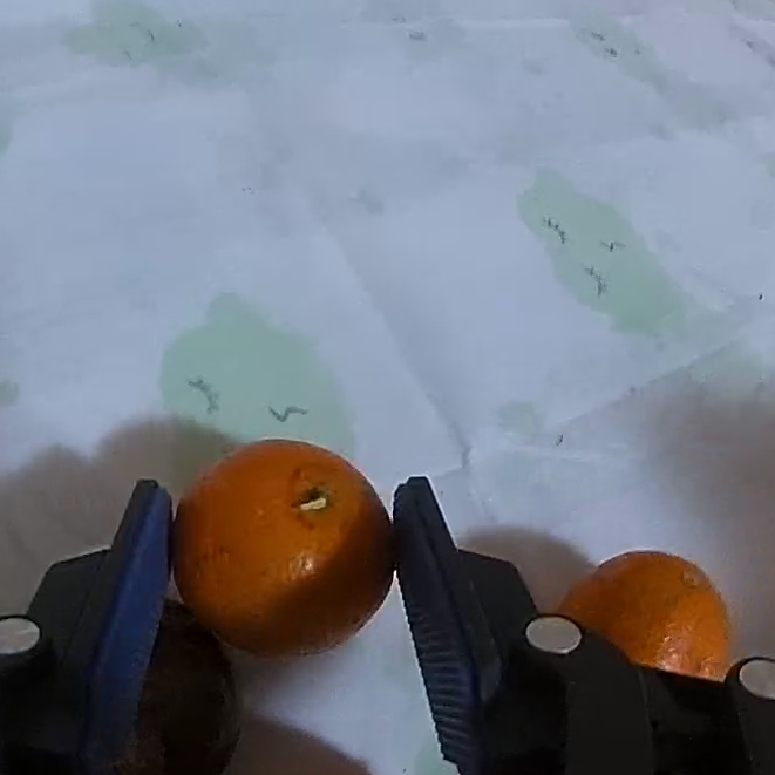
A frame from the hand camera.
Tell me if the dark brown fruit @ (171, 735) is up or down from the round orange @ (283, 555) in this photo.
Down

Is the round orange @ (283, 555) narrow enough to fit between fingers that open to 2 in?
Yes

